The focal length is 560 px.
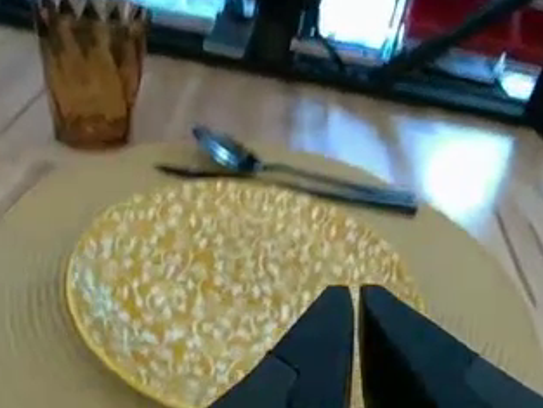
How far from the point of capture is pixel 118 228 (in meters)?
0.377

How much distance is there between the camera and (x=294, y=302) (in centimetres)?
36.1

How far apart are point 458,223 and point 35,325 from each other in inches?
13.49

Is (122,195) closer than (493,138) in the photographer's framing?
Yes

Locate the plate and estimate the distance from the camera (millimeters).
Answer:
(233, 280), 369 millimeters

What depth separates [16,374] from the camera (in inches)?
11.52

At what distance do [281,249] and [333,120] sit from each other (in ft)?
0.831

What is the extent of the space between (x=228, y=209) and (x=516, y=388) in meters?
0.368

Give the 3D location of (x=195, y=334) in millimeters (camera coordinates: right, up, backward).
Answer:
(-43, -74, -323)

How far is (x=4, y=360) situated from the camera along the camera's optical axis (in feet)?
0.989

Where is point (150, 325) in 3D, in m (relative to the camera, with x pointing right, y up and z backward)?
(-0.068, -0.069, -0.320)

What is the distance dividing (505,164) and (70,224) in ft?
1.480

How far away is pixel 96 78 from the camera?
1.482 feet

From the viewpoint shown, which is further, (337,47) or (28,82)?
(337,47)

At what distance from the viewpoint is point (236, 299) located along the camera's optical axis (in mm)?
354

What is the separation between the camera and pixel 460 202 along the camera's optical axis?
0.517 metres

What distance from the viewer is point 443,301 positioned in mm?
394

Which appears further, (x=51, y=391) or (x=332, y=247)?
(x=332, y=247)
